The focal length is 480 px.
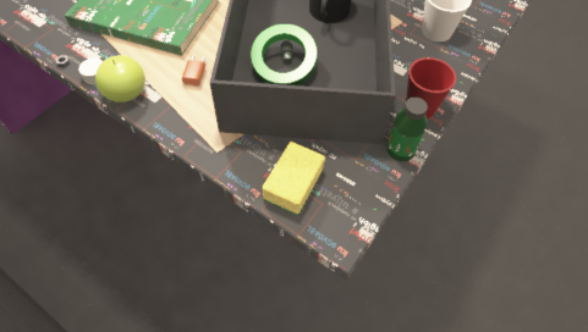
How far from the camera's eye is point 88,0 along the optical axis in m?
0.897

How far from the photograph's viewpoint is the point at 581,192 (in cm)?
154.5

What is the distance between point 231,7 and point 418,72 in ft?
1.051

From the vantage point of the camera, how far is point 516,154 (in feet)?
5.302

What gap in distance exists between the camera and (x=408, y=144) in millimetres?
711

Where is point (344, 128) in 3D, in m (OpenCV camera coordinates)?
(0.077, -0.057, 0.738)

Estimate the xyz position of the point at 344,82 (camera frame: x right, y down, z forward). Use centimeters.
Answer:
(8.7, -14.5, 82.8)

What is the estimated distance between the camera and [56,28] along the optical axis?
892 mm

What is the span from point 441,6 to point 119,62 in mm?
590

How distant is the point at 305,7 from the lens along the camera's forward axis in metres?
0.927

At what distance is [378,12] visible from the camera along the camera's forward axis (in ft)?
2.811

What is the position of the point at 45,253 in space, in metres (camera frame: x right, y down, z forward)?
(-0.704, 0.245, 1.415)

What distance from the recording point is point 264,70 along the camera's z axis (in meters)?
0.801

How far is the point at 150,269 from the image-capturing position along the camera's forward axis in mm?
1396
